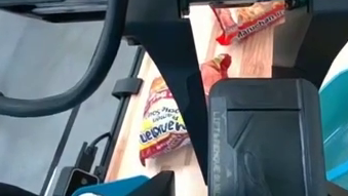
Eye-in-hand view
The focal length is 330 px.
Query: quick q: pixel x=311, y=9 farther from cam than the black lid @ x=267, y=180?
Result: yes
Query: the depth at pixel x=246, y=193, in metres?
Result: 0.079 metres
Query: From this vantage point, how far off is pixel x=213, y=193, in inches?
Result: 3.2 inches
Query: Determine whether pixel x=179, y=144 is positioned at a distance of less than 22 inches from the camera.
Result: yes
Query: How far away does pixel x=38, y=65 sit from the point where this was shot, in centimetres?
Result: 269.2 centimetres
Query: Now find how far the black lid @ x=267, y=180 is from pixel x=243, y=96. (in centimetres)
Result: 2.3 centimetres
